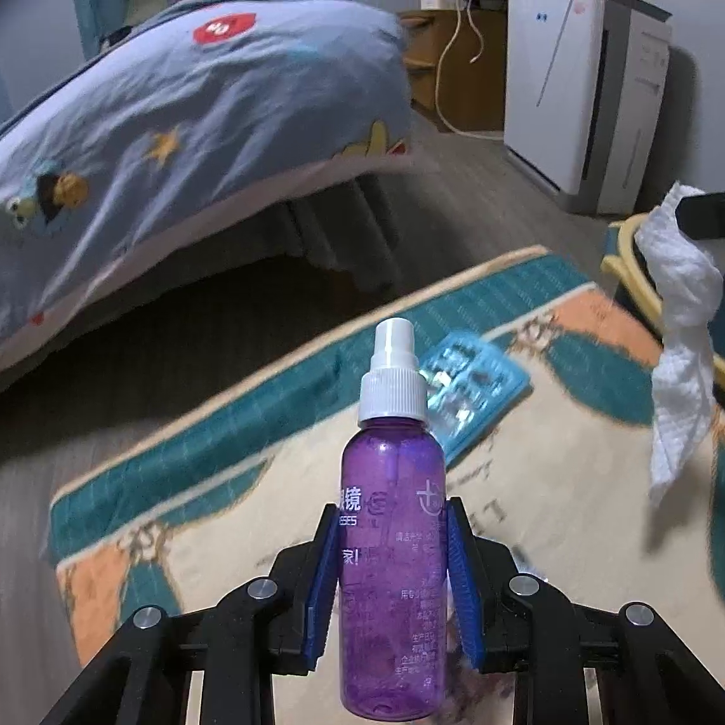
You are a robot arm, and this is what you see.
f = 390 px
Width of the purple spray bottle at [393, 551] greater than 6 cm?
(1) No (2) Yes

1

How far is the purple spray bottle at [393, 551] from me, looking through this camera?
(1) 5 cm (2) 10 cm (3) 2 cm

2

